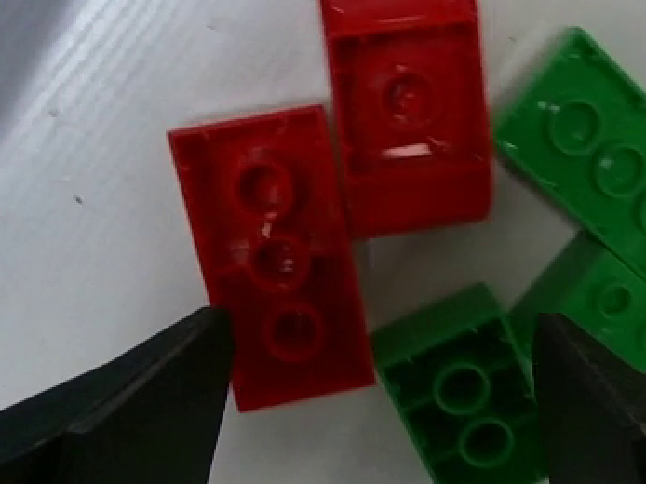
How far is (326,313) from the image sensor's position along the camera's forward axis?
6.43 inches

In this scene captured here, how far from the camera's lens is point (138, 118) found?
171 mm

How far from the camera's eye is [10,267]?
17.9 centimetres

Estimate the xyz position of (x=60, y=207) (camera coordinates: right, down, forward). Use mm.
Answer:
(-60, -8, 175)

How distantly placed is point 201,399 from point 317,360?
3.9 cm

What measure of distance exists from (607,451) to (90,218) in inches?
5.07

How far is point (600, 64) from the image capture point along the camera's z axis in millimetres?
161

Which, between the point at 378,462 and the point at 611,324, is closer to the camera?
the point at 611,324

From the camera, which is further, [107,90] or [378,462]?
[378,462]

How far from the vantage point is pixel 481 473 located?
17.6 centimetres

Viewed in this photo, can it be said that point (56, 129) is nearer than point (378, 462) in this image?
Yes

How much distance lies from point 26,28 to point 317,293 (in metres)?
0.085

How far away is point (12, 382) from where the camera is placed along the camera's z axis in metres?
0.186

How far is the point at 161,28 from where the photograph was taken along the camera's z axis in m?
0.166

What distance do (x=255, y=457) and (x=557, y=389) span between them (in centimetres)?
9.9

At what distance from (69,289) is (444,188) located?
92 mm

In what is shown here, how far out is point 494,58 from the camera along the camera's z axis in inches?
6.64

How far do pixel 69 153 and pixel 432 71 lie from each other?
0.084 m

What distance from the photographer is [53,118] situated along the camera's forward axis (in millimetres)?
170

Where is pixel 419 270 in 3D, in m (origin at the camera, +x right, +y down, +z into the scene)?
(0.024, 0.007, 0.182)

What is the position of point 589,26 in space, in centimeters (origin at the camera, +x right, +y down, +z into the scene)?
(6.3, -5.1, 16.7)
